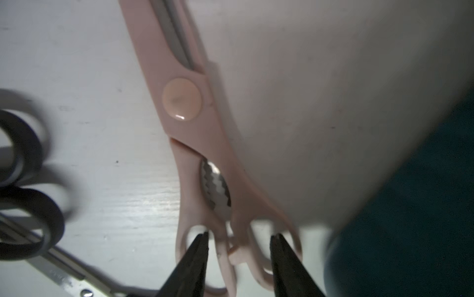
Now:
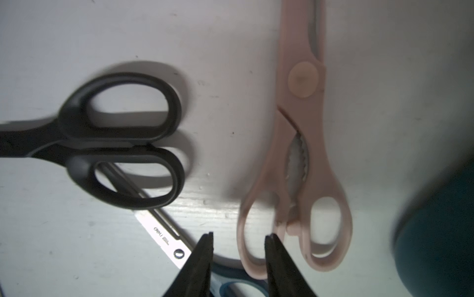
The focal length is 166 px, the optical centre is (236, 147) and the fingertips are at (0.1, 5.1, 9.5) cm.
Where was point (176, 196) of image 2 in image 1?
[59, 238]
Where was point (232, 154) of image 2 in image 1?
[124, 185]
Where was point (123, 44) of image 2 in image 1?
out of view
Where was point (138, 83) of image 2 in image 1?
out of view
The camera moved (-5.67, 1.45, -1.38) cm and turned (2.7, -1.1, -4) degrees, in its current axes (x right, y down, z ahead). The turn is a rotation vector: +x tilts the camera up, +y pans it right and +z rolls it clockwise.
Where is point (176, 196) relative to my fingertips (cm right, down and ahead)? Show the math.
Match in image 1: (59, 238)
Lens distortion: small
Without the rotation = (59, 238) rotated by (-2.7, 1.1, 4) degrees = (55, 234)
Parallax in x = 55 - 176 = -121 px
Pixels from centre = 55 - 236 = -181 px
Depth = (focal length * move right - pixels from centre * move ahead) / parallax = (166 * (-5.67) - (-181) * (-1.38)) / (-121) = (-941.22 - 249.78) / (-121) = -1191 / (-121) = 9.8 cm
Right of the camera: about -3.5 cm
Down from the camera: about 2.7 cm
Offset = (right, down, depth) - fingertips = (-3.5, 2.7, 9.8) - (0.1, 5.1, 9.5) = (-3.6, -2.4, 0.3) cm
Between the fingers? no
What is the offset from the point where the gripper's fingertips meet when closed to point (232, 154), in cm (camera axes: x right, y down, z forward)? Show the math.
Match in image 1: (124, 185)
Lens distortion: small
Without the rotation = (124, 185) rotated by (-2.7, 1.1, 4) degrees = (125, 185)
Parallax in x = 125 - 232 = -107 px
Pixels from centre = 125 - 236 = -111 px
Depth = (focal length * move right - pixels from centre * move ahead) / parallax = (166 * (-5.67) - (-111) * (-1.38)) / (-107) = (-941.22 - 153.18) / (-107) = -1094.4 / (-107) = 10.2 cm
Right of the camera = (x - centre x) * depth / focal length = (232 - 236) * 10.2 / 166 = -0.2 cm
Down from the camera = (y - centre y) * depth / focal length = (154 - 147) * 10.2 / 166 = 0.4 cm
Offset = (right, down, depth) - fingertips = (-0.2, 0.4, 10.2) - (0.1, 5.1, 9.5) = (-0.3, -4.7, 0.7) cm
Between the fingers? no
